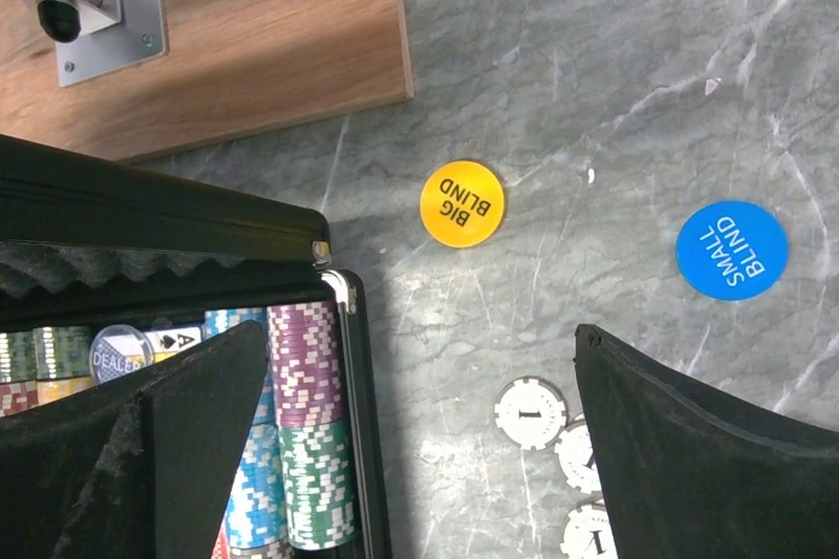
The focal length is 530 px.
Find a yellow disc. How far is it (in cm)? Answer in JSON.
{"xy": [461, 193], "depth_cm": 30.3}
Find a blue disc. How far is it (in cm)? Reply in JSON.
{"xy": [732, 242], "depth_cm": 26.2}
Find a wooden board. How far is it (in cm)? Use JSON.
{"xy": [287, 46], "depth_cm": 33.0}
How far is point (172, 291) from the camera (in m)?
0.323
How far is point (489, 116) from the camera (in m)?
0.304
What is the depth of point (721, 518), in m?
0.070
